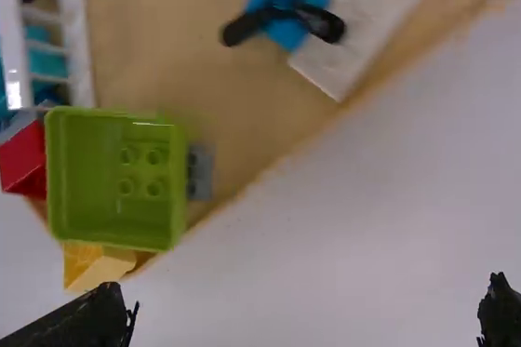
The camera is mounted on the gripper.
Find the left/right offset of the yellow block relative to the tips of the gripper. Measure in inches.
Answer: 4.1 to the left
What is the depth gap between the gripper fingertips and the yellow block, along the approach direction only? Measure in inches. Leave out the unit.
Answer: 3.0
